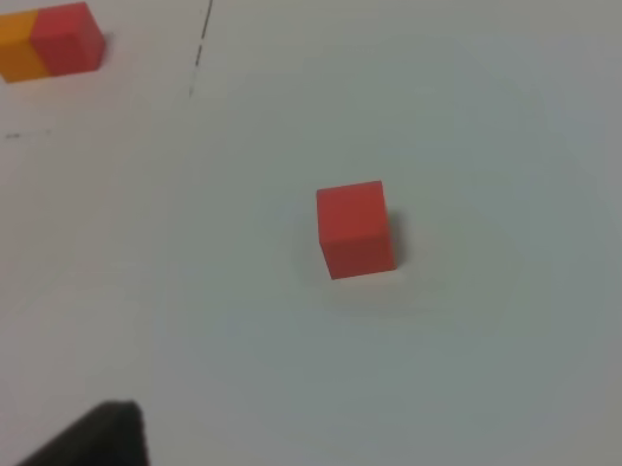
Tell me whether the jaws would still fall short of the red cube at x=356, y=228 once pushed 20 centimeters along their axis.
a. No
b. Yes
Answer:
b. Yes
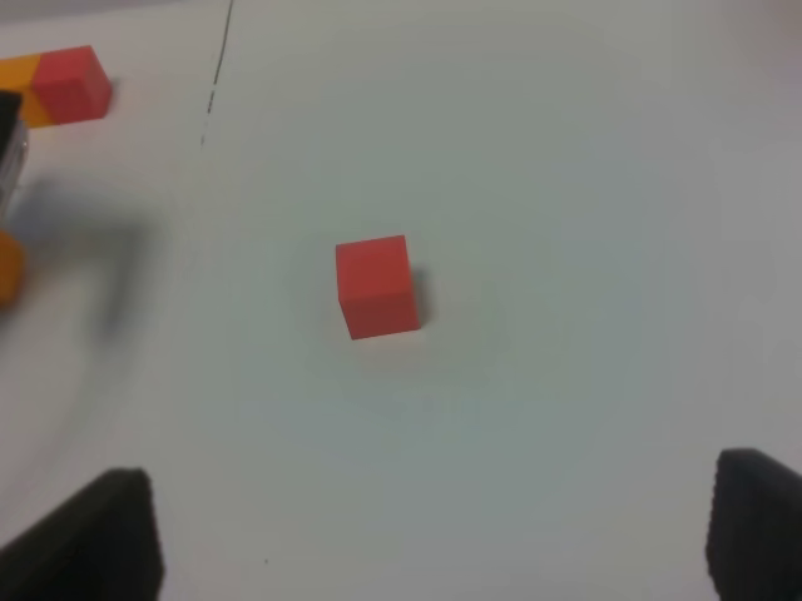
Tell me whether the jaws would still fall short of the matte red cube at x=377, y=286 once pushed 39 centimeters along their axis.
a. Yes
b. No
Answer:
b. No
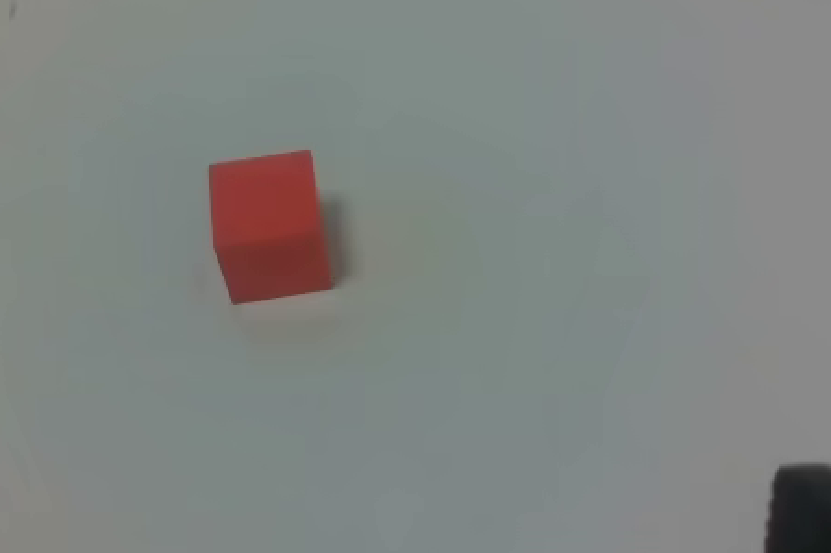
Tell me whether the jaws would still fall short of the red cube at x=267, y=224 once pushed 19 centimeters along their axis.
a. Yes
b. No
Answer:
a. Yes
